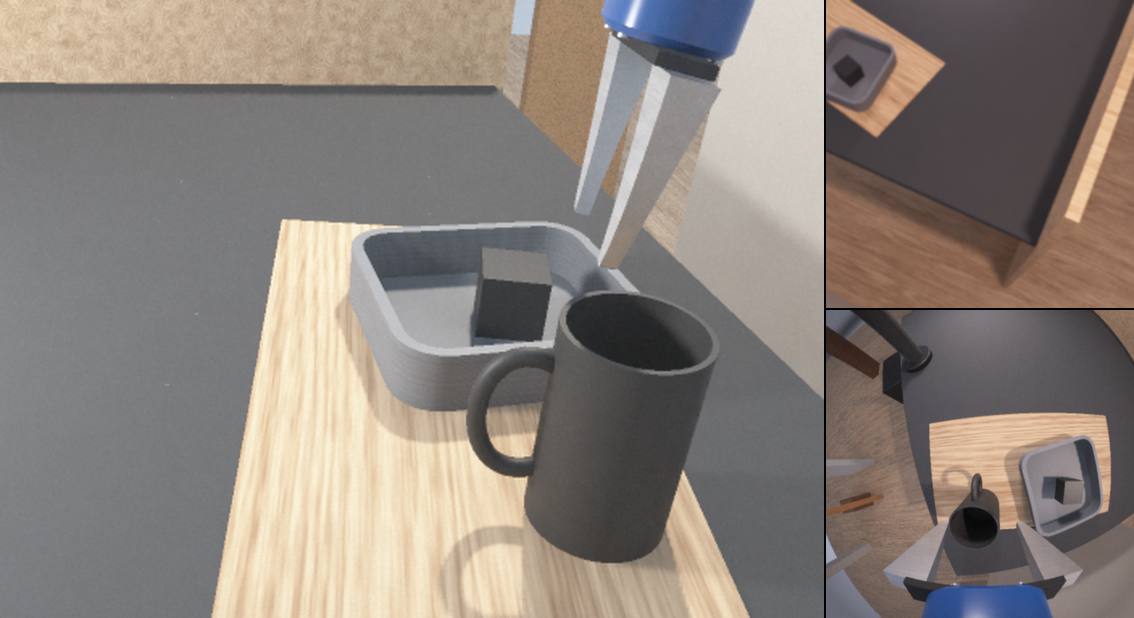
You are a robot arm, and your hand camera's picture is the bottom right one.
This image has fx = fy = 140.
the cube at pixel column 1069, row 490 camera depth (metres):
0.225
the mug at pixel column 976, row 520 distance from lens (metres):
0.284
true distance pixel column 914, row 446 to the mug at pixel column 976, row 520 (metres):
0.217
